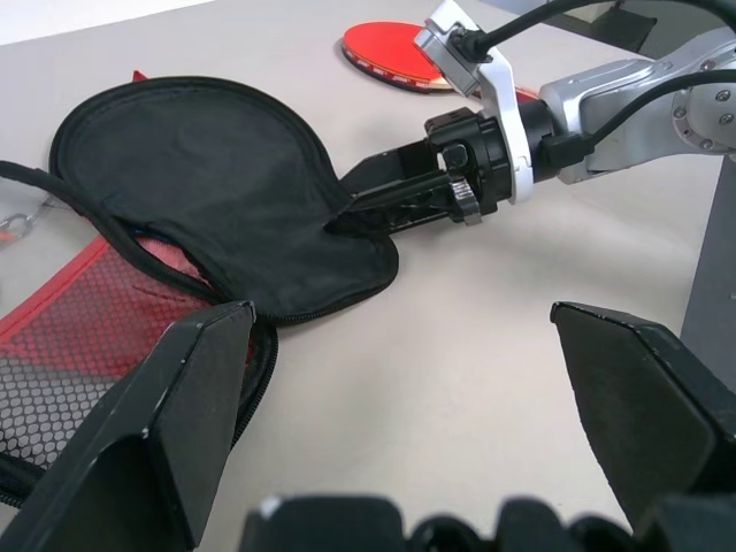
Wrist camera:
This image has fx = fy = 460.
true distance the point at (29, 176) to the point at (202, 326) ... 257 mm
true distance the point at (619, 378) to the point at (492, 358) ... 170 mm
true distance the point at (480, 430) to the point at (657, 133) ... 183 mm
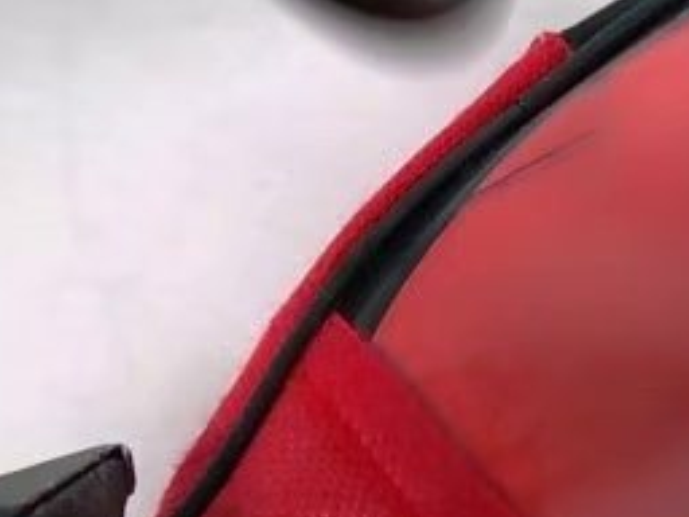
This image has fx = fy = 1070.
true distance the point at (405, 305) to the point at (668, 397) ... 34 mm
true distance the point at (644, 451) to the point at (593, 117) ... 47 mm
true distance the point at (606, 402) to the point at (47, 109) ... 104 mm
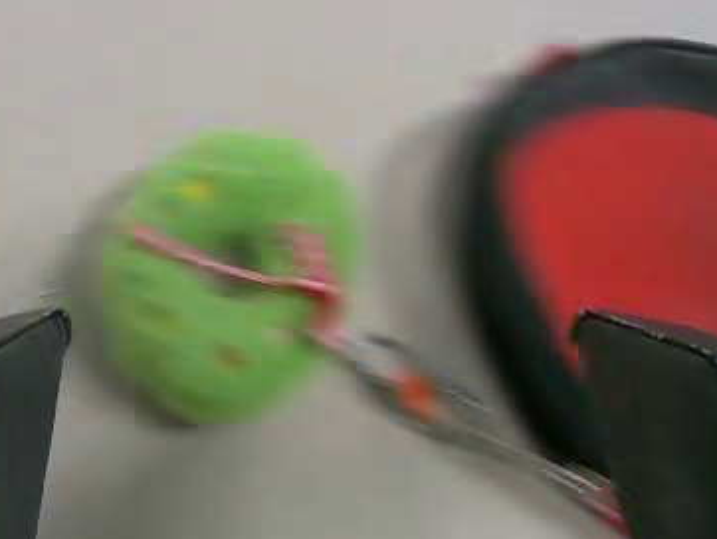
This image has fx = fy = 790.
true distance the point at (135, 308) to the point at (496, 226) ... 92 mm
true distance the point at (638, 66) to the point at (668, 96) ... 12 mm
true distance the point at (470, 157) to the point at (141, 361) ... 109 mm
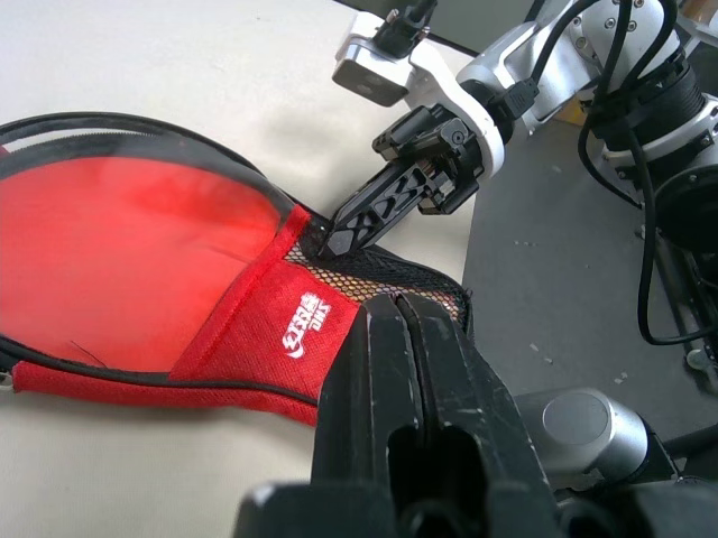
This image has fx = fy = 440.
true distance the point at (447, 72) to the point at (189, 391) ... 199 mm
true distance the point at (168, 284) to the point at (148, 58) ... 252 mm
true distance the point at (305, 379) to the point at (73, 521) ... 96 mm
